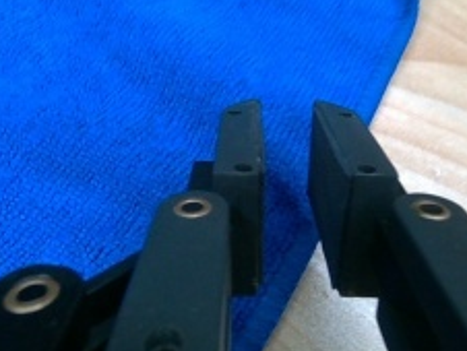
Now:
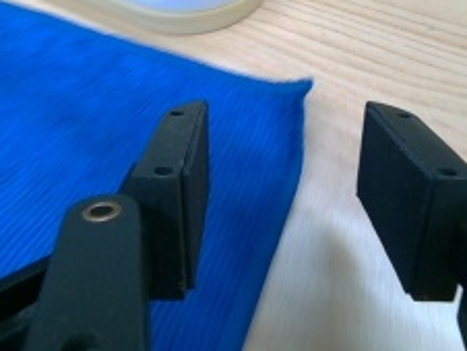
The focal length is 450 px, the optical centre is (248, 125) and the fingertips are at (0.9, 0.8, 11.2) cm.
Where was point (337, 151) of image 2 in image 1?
[442, 22]
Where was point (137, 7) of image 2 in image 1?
out of view
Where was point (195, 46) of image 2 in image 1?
out of view
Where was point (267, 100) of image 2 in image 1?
out of view
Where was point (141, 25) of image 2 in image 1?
out of view
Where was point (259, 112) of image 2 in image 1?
out of view
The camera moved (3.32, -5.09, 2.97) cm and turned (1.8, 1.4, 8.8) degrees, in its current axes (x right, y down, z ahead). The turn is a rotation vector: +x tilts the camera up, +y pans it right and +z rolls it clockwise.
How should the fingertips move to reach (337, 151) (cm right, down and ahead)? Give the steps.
In image 1: (442, 22)
Lens distortion: small
With the camera's turn undone = (442, 22) rotated by (-1.8, -1.4, -8.8) degrees = (411, 11)
Shift in y = 11 - 151 = -140 px
Pixels from centre = 11 - 125 = -114 px
Depth = (focal length * move down - pixels from centre * move ahead) / shift = (450 * (-5.09) - (-114) * 2.97) / (-140) = (-2290.5 - (-338.58)) / (-140) = -1951.92 / (-140) = 13.9 cm
Right of the camera = (x - centre x) * depth / focal length = (337 - 248) * 13.9 / 450 = 2.7 cm
Down from the camera = (y - centre y) * depth / focal length = (151 - 125) * 13.9 / 450 = 0.8 cm
Offset = (right, down, depth) - fingertips = (2.7, 0.8, 13.9) - (0.9, 0.8, 11.2) = (1.8, 0.0, 2.7) cm
If I closed now, would that point be between the fingertips? no
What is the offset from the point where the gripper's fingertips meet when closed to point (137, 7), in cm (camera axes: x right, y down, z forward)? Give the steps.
In image 1: out of view, so can't triangulate
Depth by eye ≈ 16.2 cm
Right of the camera = (x - centre x) * depth / focal length = (137 - 248) * 16.2 / 450 = -4.0 cm
Down from the camera = (y - centre y) * depth / focal length = (7 - 125) * 16.2 / 450 = -4.2 cm
Offset = (right, down, depth) - fingertips = (-4.0, -4.2, 16.2) - (0.9, 0.8, 11.2) = (-4.9, -5.0, 5.0) cm
If I closed now, would that point be between the fingertips? no
